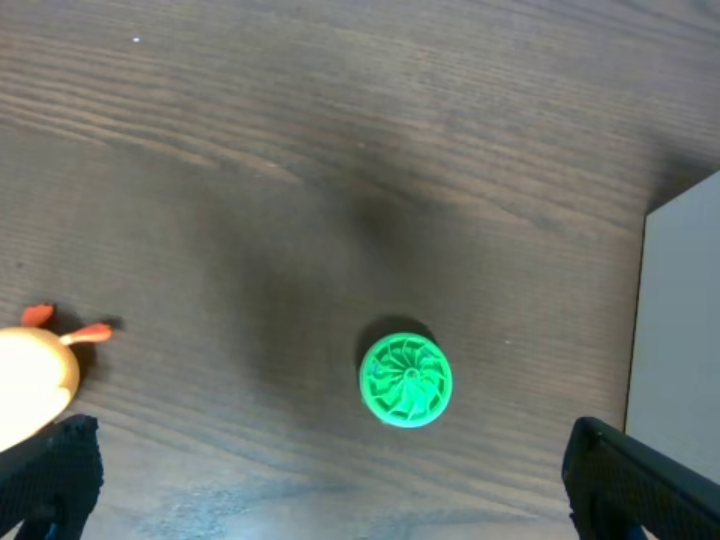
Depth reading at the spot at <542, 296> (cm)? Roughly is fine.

33 cm

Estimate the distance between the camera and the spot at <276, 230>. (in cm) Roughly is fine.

32 cm

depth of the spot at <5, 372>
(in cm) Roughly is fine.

24 cm

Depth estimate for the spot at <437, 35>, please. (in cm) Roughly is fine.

39 cm

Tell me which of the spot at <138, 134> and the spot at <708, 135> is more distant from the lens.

The spot at <708, 135>

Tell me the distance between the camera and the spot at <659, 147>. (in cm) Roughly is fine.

38 cm

